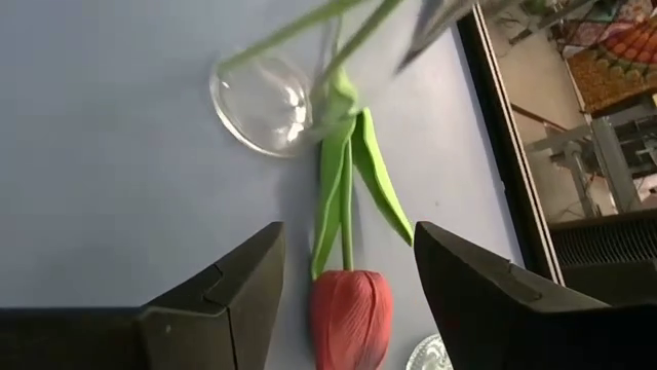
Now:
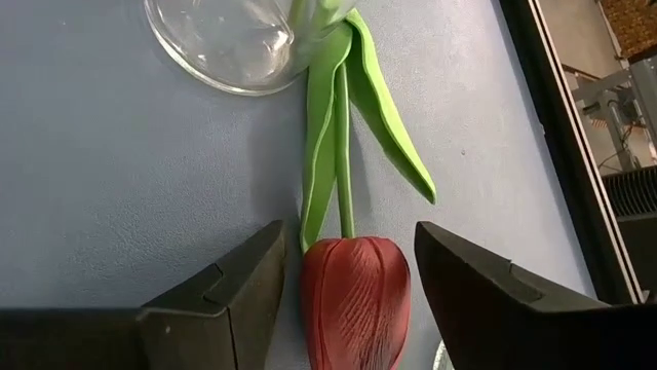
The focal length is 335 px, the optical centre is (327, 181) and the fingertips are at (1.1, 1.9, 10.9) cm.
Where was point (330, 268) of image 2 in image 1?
[338, 295]
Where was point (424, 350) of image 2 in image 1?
[399, 361]
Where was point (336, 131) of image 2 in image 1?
[342, 188]
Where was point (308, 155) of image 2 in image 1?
[320, 205]
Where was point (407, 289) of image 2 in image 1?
[389, 312]
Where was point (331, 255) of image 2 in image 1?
[339, 285]
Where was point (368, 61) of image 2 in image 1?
[368, 136]
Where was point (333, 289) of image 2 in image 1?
[338, 307]
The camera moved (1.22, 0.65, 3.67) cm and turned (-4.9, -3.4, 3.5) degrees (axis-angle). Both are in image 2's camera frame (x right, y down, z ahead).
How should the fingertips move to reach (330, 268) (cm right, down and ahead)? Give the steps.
Match in image 1: (338, 295)
Lens distortion: small
With the camera's turn undone = (338, 295) rotated by (4.9, 3.4, -3.5) degrees = (363, 263)
Parallax in x = 363 - 330 = 33 px
Pixels from centre = 363 - 327 = 36 px
Depth = (focal length * move right - pixels from centre * move ahead) / parallax = (335 * 1.22 - 36 * 3.67) / 33 = (408.7 - 132.12) / 33 = 276.58 / 33 = 8.4 cm
Right of the camera = (x - centre x) * depth / focal length = (330 - 327) * 8.4 / 335 = 0.1 cm
Down from the camera = (y - centre y) * depth / focal length = (268 - 181) * 8.4 / 335 = 2.2 cm
From the fingertips = (right, down, depth) - fingertips = (0.1, 2.2, 8.4) - (1.1, 1.9, 10.9) = (-1.0, 0.3, -2.5) cm
If I closed now, would that point be between the fingertips? yes
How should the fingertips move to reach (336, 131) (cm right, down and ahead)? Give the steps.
Match in image 1: (342, 188)
Lens distortion: small
With the camera's turn undone = (342, 188) rotated by (4.9, 3.4, -3.5) degrees = (362, 158)
Parallax in y = 158 - 131 = 27 px
Pixels from centre = 158 - 181 = -23 px
Depth = (focal length * move down - pixels from centre * move ahead) / parallax = (335 * 0.65 - (-23) * 3.67) / 27 = (217.75 - (-84.41)) / 27 = 302.16 / 27 = 11.2 cm
Right of the camera = (x - centre x) * depth / focal length = (336 - 327) * 11.2 / 335 = 0.3 cm
Down from the camera = (y - centre y) * depth / focal length = (131 - 181) * 11.2 / 335 = -1.7 cm
From the fingertips = (right, down, depth) - fingertips = (0.3, -1.7, 11.2) - (1.1, 1.9, 10.9) = (-0.8, -3.6, 0.3) cm
If I closed now, would that point be between the fingertips? no
